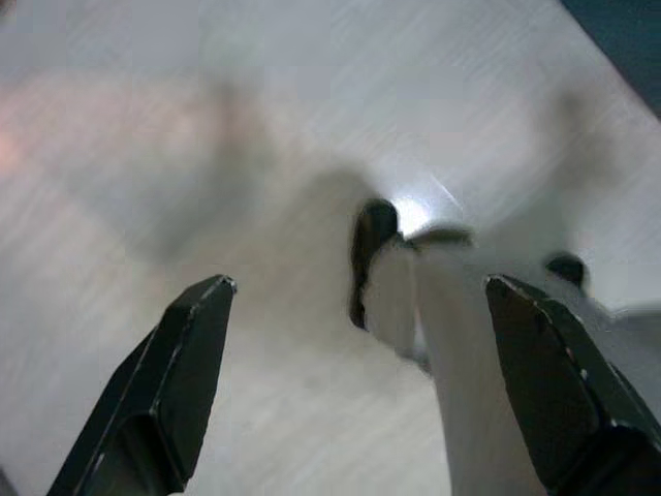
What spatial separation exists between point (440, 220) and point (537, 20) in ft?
0.999

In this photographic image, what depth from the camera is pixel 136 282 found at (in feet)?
1.908

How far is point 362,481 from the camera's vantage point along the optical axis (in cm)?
63.3

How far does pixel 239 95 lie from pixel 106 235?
26.5cm

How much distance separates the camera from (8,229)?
567 mm

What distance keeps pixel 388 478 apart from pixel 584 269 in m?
0.431

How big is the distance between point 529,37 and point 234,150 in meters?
0.434

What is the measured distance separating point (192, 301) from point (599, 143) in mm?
669

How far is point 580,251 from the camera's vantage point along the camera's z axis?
1.988 feet

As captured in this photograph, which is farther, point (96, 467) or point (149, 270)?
point (149, 270)

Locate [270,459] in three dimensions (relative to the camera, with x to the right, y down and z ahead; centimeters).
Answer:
(-9.6, 31.9, 62.2)

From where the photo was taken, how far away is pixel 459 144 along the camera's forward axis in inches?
23.04

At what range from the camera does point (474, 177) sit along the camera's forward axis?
1.939 feet

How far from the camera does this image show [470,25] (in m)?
0.567

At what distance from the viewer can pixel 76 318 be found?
580 mm

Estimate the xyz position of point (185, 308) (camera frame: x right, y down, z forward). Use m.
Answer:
(-0.030, 0.013, 0.085)

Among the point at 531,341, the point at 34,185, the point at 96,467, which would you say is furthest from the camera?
the point at 34,185

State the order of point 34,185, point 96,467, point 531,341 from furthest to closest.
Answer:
1. point 34,185
2. point 531,341
3. point 96,467

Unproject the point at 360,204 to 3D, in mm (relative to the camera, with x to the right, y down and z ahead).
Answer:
(37, -59, 590)

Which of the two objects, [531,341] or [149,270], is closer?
[531,341]

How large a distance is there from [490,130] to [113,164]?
20.62 inches

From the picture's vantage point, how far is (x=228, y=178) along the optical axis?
575mm

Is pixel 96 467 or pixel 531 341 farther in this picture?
pixel 531 341
